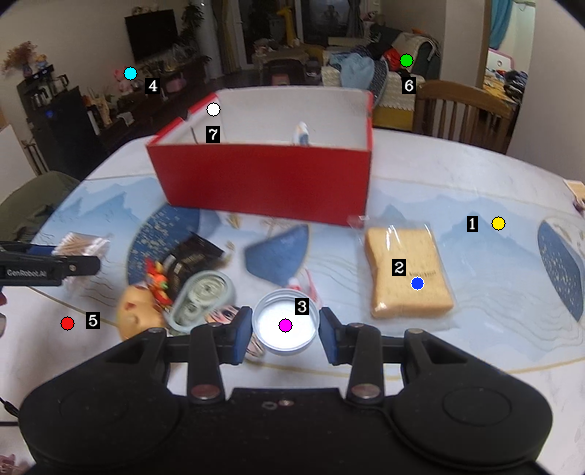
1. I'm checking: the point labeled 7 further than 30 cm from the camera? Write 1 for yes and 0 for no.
1
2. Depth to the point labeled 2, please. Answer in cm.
23.6 cm
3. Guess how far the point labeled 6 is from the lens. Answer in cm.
141.4 cm
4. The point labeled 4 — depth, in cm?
233.6 cm
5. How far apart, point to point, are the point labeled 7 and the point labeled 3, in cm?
42.6 cm
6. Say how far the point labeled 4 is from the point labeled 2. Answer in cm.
359.6 cm
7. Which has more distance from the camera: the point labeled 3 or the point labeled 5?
the point labeled 5
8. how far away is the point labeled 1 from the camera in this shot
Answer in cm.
30.8 cm
